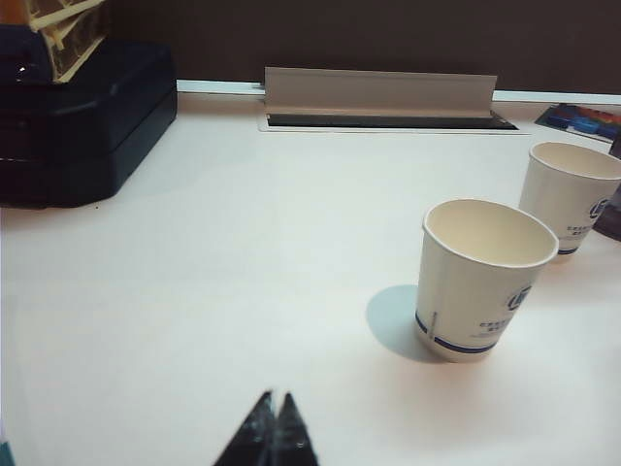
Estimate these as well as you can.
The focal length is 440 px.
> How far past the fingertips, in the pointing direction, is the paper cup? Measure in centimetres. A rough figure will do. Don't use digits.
thirteen centimetres
